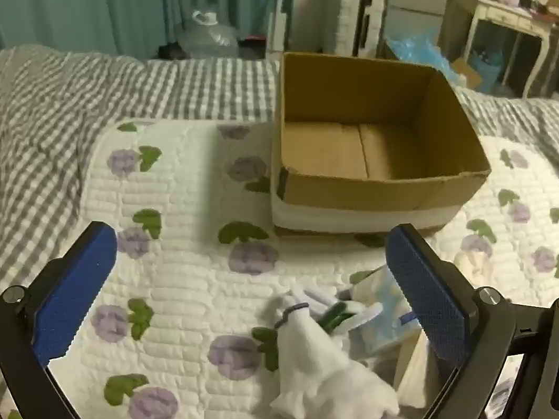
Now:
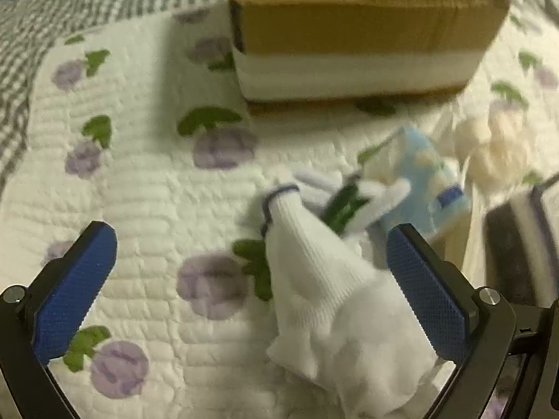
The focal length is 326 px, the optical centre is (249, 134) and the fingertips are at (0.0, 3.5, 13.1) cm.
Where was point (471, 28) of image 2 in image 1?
[453, 192]
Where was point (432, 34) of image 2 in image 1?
[421, 198]
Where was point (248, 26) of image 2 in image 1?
[289, 187]
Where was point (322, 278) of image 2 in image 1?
[315, 361]
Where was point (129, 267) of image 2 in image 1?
[172, 336]
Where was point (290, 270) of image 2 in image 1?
[295, 355]
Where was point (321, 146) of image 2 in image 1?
[325, 266]
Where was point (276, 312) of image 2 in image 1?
[280, 379]
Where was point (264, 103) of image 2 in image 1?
[287, 229]
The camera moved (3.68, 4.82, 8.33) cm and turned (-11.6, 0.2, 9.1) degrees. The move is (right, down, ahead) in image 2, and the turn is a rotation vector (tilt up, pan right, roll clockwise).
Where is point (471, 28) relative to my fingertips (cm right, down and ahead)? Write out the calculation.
Match in image 1: (453, 192)
Lens distortion: too large to triangulate
Depth by eye ≈ 19.0 cm
Right of the camera ≈ 16.3 cm
Down from the camera ≈ -7.8 cm
From the fingertips = (right, down, depth) − fingertips = (16.3, -7.8, 19.0) − (0.0, 3.5, 13.1) = (16.3, -11.3, 5.9) cm
If I closed now, would that point be between the fingertips? no
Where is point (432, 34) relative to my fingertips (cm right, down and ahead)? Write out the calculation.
Match in image 1: (421, 198)
Lens distortion: too large to triangulate
Depth by eye ≈ 19.3 cm
Right of the camera ≈ 12.7 cm
Down from the camera ≈ -6.9 cm
From the fingertips = (right, down, depth) − fingertips = (12.7, -6.9, 19.3) − (0.0, 3.5, 13.1) = (12.7, -10.4, 6.2) cm
If I closed now, would that point be between the fingertips? no
